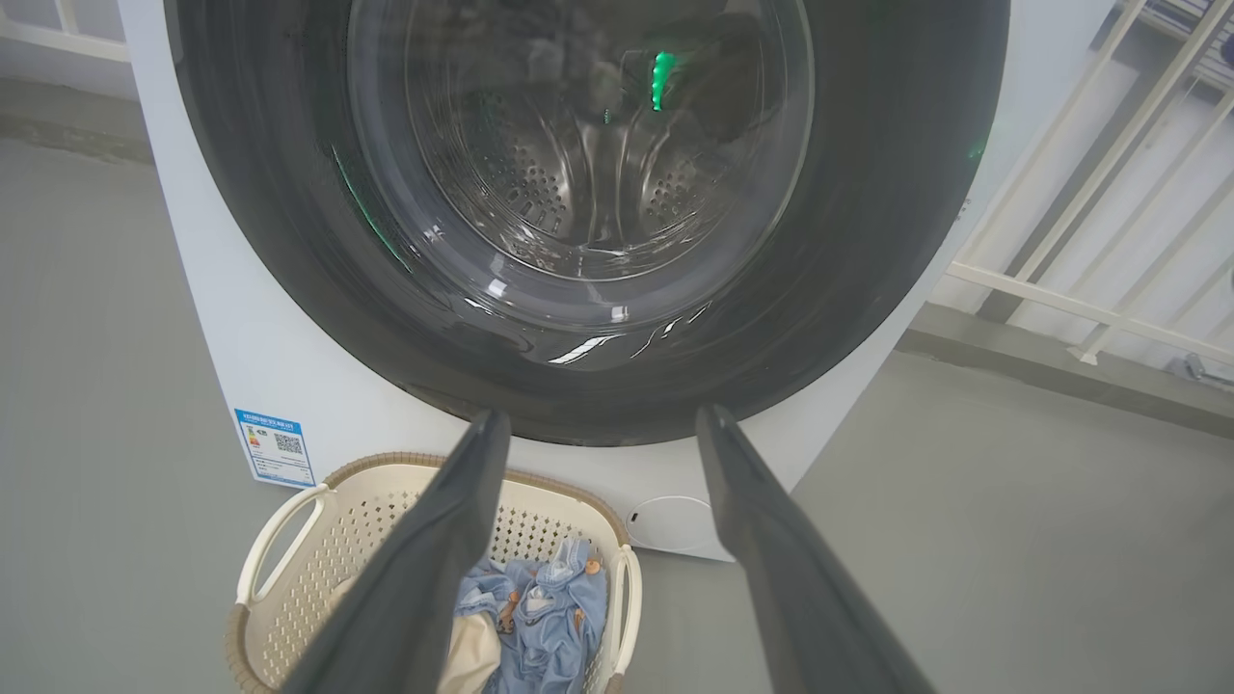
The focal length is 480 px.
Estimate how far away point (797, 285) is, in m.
0.33
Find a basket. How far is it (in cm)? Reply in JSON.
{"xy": [288, 598], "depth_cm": 36.7}
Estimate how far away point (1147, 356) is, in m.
1.25
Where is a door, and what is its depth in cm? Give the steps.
Position in the image: (867, 242)
Opposite edges: (238, 223), (952, 223)
Size in pixels = 952 - 238 = 714 px
Real size ≈ 45.4 cm
Distance = focal length * real size / size in pixels = 480 * 45.4 / 714 = 30.5 cm
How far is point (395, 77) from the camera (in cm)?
31.4
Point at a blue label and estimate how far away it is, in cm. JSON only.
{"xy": [275, 447], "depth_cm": 47.5}
